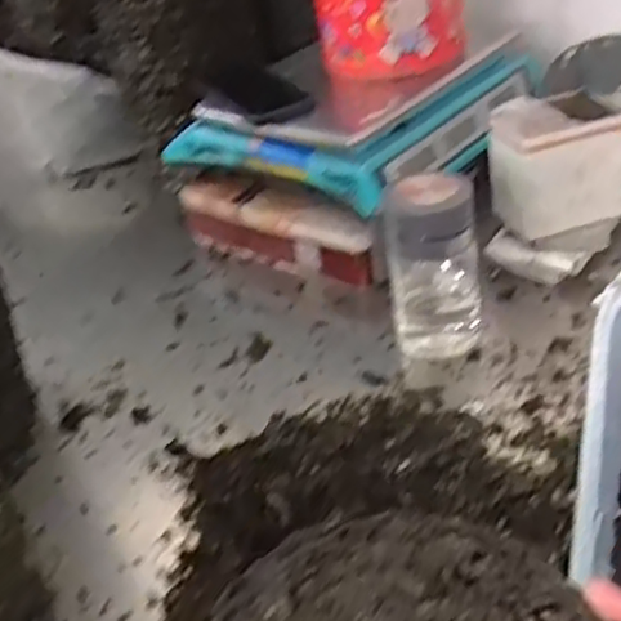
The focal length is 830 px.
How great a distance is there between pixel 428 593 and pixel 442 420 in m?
0.294

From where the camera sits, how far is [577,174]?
812 millimetres

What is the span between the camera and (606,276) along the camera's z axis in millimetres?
889

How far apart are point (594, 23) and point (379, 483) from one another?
84.3 centimetres

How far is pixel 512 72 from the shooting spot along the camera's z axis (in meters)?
0.986

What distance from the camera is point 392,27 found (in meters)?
0.884

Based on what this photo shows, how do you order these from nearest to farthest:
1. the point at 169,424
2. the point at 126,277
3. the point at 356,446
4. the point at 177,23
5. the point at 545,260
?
the point at 356,446 → the point at 169,424 → the point at 545,260 → the point at 126,277 → the point at 177,23

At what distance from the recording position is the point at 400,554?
1.442 ft

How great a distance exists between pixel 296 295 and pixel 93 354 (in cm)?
22.1

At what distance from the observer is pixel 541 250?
85.0 cm

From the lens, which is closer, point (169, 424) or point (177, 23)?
point (169, 424)

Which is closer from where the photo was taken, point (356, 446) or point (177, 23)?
point (356, 446)

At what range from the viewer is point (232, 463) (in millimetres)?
686

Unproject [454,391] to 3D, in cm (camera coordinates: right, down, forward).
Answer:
(12.8, 7.1, 73.4)

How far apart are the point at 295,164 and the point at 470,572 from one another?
54.0 cm

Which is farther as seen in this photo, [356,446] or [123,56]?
[123,56]

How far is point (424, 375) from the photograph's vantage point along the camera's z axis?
2.525ft

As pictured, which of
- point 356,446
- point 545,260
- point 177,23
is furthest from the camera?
point 177,23

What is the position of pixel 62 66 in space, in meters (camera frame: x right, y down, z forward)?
(-0.368, -0.363, 1.229)

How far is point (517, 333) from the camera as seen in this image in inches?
31.50

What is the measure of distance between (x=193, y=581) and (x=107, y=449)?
187mm

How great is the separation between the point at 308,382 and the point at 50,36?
878mm

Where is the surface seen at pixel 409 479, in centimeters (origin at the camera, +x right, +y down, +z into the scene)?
(7.8, 13.3, 65.6)
